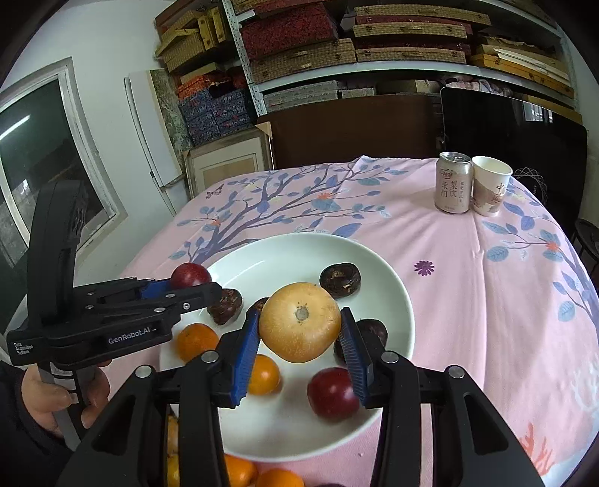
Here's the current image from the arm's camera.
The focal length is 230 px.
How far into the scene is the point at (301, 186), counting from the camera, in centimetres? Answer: 49.8 cm.
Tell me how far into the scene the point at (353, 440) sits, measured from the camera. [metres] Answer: 0.135 m.
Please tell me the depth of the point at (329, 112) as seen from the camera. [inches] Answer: 37.9 in.
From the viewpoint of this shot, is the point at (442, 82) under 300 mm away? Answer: No.
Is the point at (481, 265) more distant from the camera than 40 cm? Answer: No.
